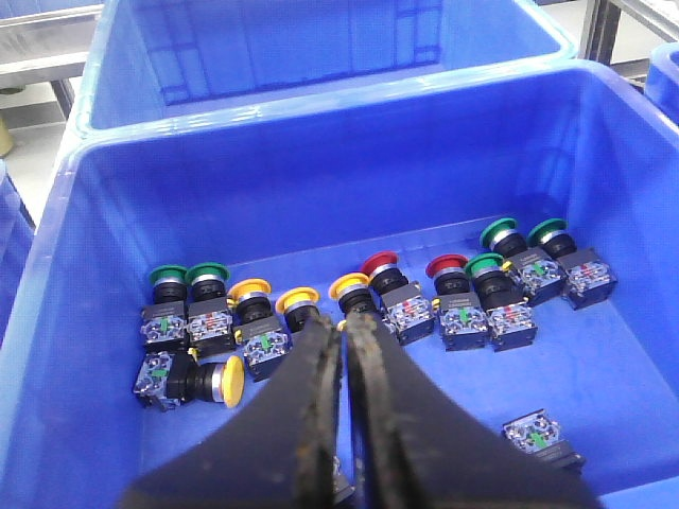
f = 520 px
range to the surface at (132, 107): 21.0 inches
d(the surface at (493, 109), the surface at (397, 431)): 15.9 inches
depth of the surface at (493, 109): 16.9 inches
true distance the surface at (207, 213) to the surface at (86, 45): 23.8 inches
